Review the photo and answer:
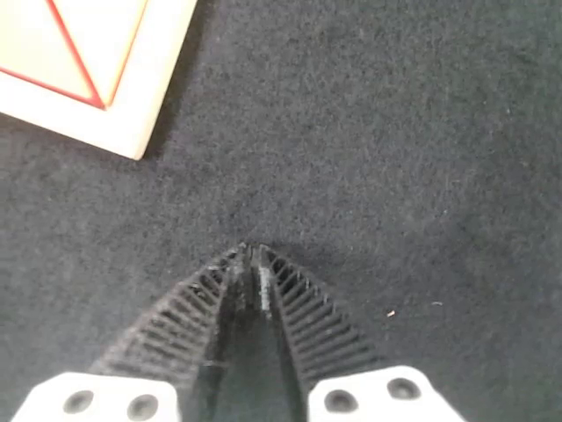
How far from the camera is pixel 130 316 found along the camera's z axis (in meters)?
0.121

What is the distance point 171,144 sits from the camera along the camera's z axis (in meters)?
0.122

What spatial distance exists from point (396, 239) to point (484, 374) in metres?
0.053

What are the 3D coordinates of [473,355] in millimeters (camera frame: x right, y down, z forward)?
(65, 49, 131)

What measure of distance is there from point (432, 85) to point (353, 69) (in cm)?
2.6

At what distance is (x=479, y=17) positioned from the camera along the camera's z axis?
0.428ft

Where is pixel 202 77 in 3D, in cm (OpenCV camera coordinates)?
(-2.2, -3.9, 12.2)

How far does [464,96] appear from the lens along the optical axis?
130 millimetres

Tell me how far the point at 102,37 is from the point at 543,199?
0.480 feet

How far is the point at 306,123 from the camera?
12.5cm

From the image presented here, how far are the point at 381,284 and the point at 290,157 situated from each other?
50 millimetres

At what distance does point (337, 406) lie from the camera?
0.237ft

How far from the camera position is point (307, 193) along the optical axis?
12.6 cm

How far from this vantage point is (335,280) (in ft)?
0.415

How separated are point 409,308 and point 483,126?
6.4 cm

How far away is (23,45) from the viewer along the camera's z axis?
0.367 ft

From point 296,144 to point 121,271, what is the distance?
2.59 inches

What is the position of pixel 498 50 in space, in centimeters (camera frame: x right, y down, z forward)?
(7.3, -5.0, 13.1)
